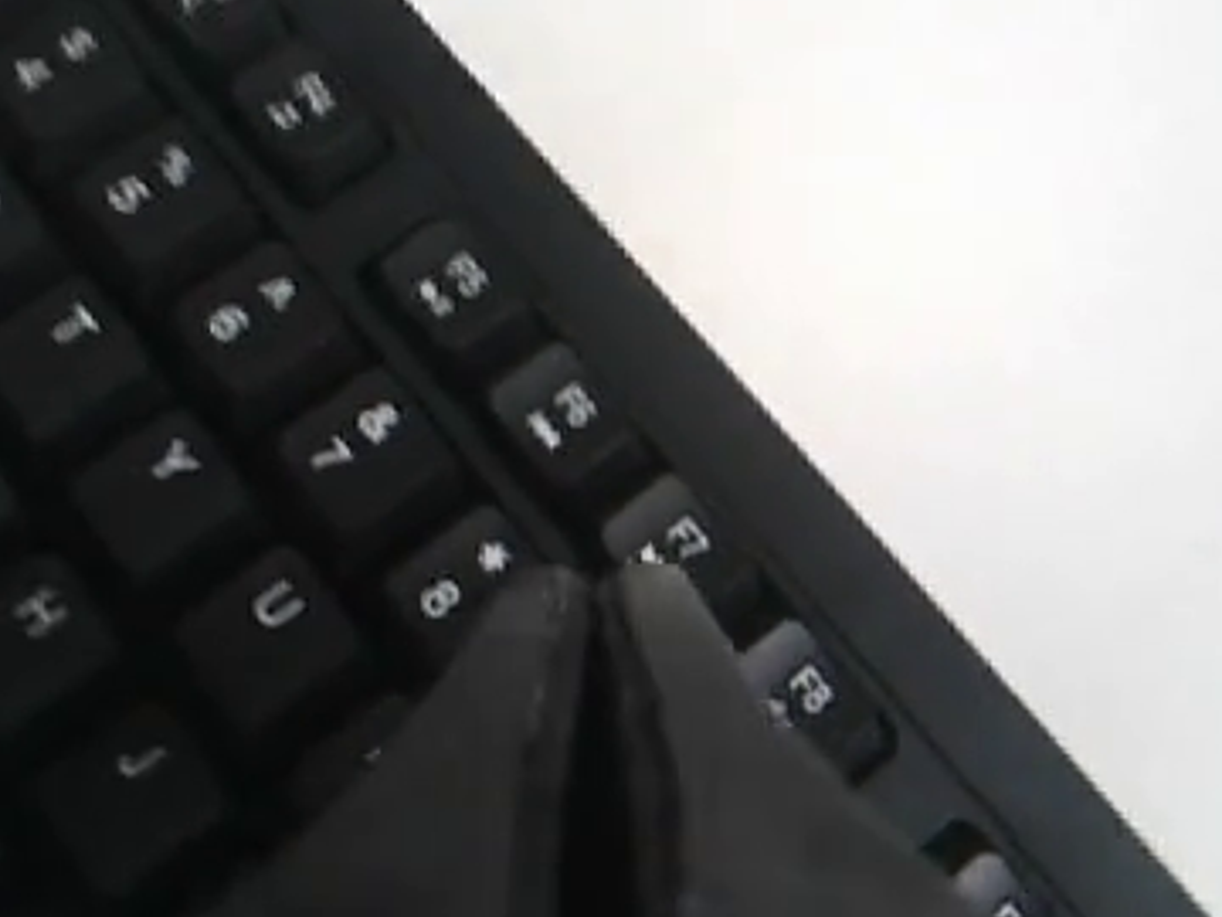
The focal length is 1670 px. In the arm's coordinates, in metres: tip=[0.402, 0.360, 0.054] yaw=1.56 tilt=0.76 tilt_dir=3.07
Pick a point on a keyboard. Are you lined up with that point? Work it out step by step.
Keyboard: at (52, 354)
Where the gripper would land if it went straight down: (527, 857)
Offset right in the picture: about -0.054 m
Offset up in the picture: about 0.048 m
Picture right, in the arm's axes = (cos(yaw), sin(yaw)) = (cos(1.56), sin(1.56)) = (0.011, 1.000)
Picture up, in the arm's axes = (-sin(yaw), cos(yaw)) = (-1.000, 0.011)
Move = offset right * picture right + offset up * picture up = -0.054 * (0.011, 1.000) + 0.048 * (-1.000, 0.011) = (-0.049, -0.053) m
Target = tip + move = (0.402, 0.360) + (-0.049, -0.053) = (0.353, 0.307) m
Length of the move = sqrt((-0.049)^2 + (-0.053)^2) = 0.072 m
Lined up (within 0.02 m)? 0.072 >= 0.02, so no
